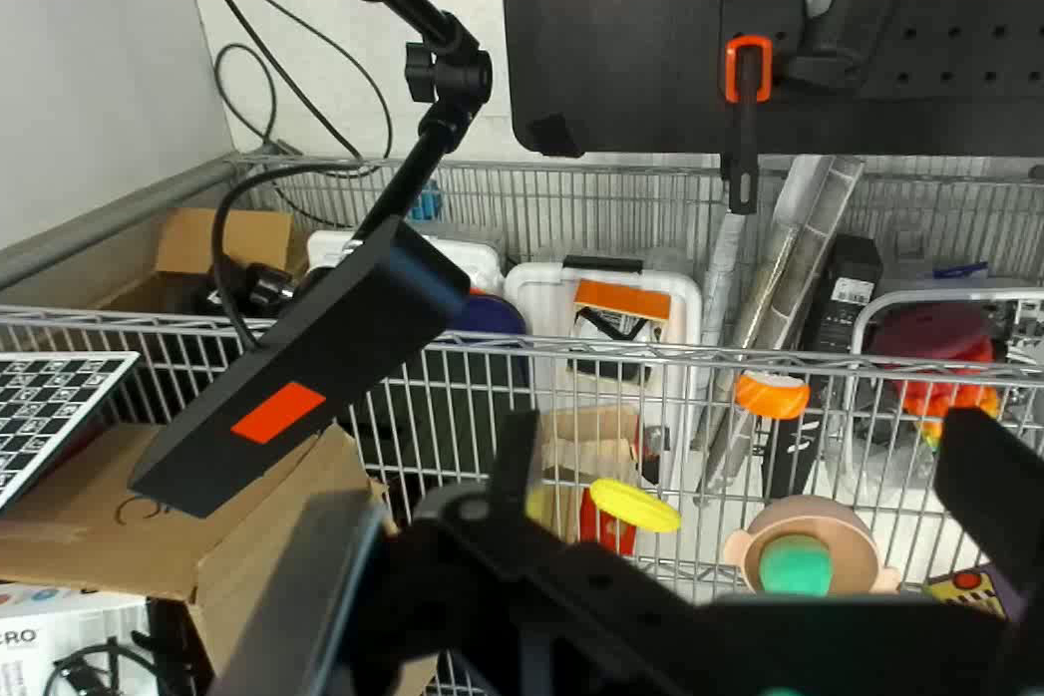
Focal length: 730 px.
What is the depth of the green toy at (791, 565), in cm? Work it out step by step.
Real span ≈ 6.4 cm
Edge pixels: (759, 565), (831, 565)
Span in pixels = 831 - 759 = 72 px
Depth = focal length · real span / span in pixels = 730 · 6.4 / 72 = 64.9 cm
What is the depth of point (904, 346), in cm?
107.4
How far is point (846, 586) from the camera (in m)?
0.69
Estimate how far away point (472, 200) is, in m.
1.28
